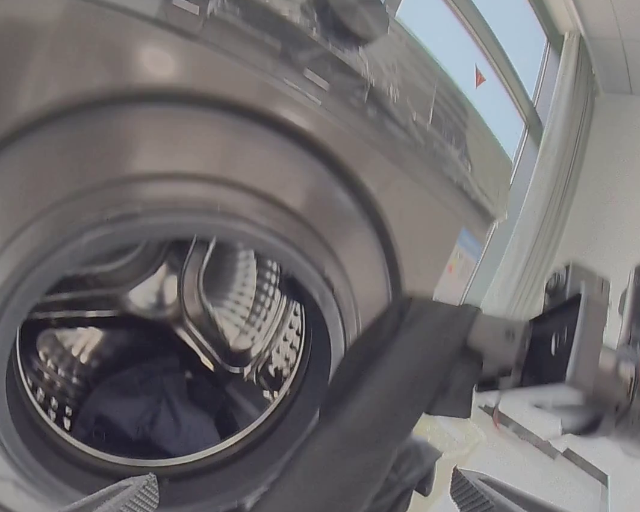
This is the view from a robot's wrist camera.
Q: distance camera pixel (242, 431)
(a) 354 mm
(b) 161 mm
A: a
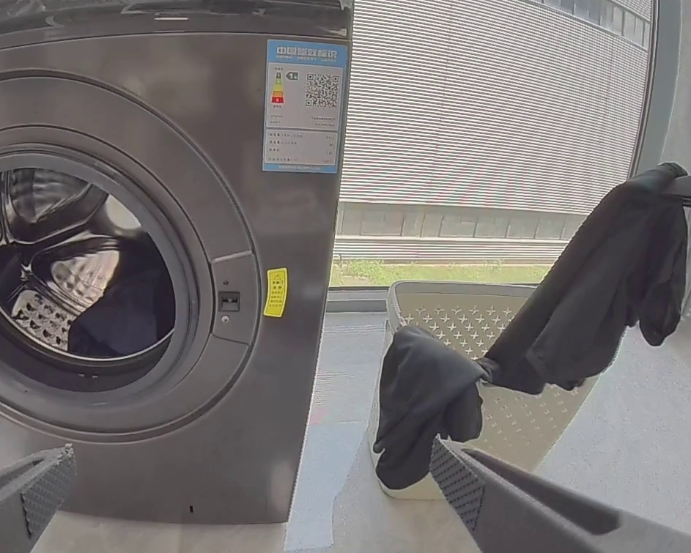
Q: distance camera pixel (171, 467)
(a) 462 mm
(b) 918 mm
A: a
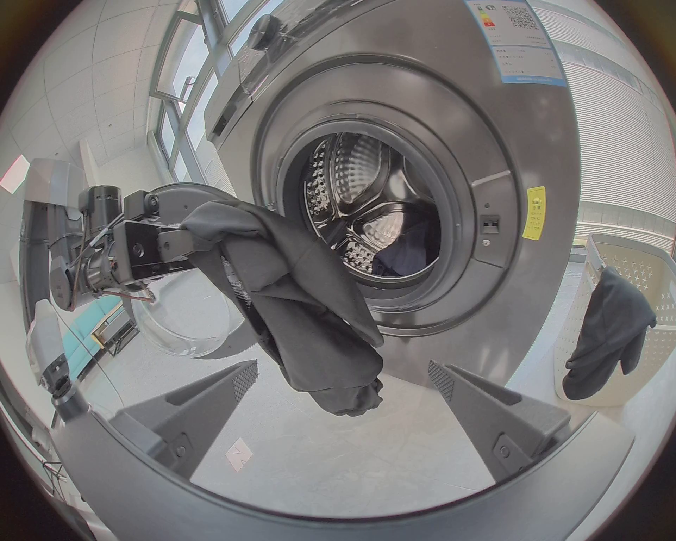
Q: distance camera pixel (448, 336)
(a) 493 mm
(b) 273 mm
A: b
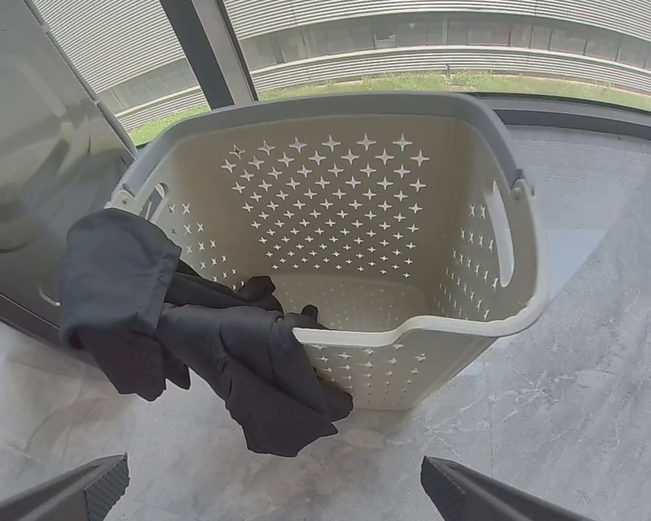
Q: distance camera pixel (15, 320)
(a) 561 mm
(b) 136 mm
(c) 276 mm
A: c
